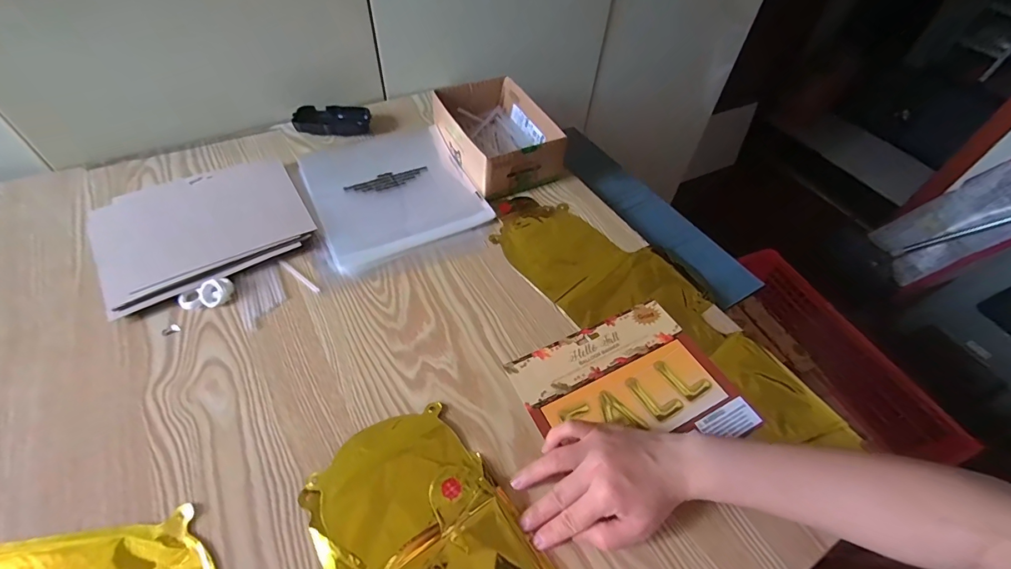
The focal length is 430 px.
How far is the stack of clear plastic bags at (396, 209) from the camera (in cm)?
58.2
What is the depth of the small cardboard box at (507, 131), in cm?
61.7
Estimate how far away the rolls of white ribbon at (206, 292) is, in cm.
45.3
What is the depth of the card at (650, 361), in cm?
42.6
